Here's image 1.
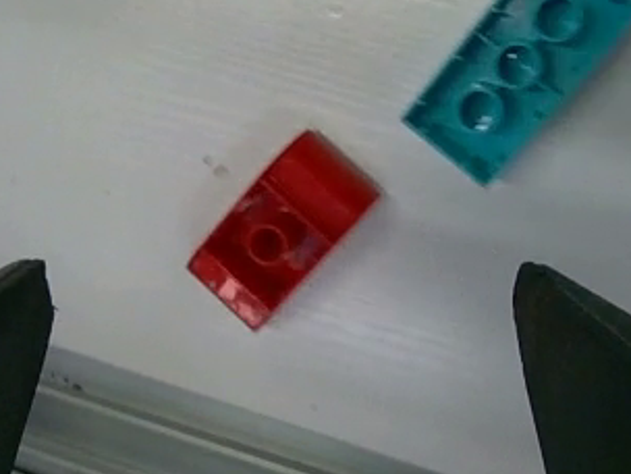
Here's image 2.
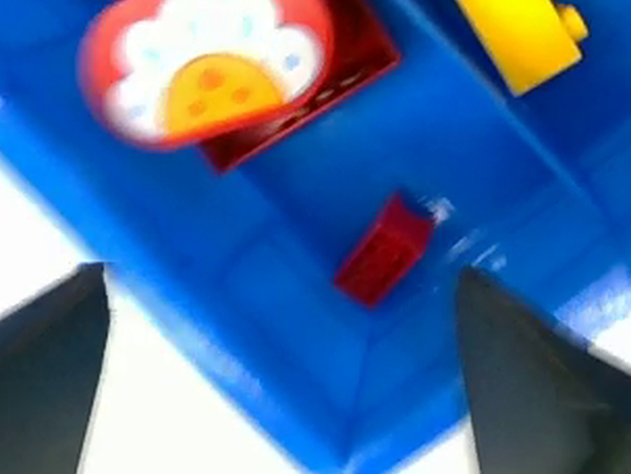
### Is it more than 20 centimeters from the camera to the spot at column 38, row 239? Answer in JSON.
{"value": true}

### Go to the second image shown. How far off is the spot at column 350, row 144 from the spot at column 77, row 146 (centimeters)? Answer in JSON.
{"value_cm": 8.8}

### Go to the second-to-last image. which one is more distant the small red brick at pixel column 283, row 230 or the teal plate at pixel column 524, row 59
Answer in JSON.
{"value": "small red brick"}

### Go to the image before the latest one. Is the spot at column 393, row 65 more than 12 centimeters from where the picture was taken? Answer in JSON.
{"value": true}

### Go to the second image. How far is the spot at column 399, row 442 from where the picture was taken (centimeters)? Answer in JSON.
{"value_cm": 19.0}

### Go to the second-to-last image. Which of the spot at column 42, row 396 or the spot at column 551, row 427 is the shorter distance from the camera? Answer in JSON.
{"value": "spot at column 551, row 427"}

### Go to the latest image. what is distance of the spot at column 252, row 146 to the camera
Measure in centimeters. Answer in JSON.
{"value_cm": 23.8}

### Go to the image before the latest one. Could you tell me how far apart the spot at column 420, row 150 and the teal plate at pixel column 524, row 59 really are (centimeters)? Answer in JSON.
{"value_cm": 4.6}

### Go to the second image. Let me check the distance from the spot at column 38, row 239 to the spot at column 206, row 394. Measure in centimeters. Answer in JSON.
{"value_cm": 8.0}

